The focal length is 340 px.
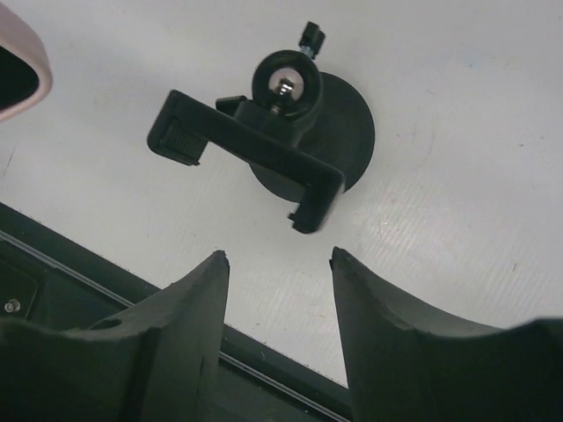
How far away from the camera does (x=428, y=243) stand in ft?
0.97

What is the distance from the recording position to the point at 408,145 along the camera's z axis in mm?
290

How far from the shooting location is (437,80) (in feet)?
0.93

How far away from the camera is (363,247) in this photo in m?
0.30

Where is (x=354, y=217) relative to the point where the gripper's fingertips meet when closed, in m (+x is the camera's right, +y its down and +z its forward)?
(0.064, -0.016, 0.152)

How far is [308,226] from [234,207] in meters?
0.20

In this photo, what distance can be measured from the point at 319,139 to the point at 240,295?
0.523ft

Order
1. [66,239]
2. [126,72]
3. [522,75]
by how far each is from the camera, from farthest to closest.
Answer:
[66,239] → [126,72] → [522,75]

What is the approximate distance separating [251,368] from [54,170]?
0.897 ft

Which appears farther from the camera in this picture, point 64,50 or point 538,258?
point 64,50

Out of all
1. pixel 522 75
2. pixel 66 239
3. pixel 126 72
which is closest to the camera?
pixel 522 75

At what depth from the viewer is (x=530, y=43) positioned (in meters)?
0.27

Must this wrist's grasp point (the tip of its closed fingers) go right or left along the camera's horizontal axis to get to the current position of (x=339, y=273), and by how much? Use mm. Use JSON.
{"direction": "right", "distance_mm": 22}

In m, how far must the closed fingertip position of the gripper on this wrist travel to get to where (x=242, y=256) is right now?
0.17

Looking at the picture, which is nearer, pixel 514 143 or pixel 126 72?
pixel 514 143

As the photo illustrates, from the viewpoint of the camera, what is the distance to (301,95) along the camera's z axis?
12.8 cm

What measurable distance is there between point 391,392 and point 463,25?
30.8cm

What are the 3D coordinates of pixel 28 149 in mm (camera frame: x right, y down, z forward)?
(-252, -65, 337)

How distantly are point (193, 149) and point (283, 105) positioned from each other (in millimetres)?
44

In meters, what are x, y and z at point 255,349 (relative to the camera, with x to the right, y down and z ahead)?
(-0.026, 0.127, 0.326)

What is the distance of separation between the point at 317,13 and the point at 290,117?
8.39 inches

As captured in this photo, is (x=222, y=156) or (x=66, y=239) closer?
(x=222, y=156)

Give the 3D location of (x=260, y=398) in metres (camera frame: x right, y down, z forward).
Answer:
(-0.021, 0.173, 0.323)

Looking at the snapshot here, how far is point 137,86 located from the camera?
31.7 cm

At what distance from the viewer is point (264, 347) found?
32.4 centimetres

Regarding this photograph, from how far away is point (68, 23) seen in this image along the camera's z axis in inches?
12.60

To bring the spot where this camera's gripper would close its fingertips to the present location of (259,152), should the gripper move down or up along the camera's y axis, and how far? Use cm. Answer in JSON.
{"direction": "up", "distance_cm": 4.0}
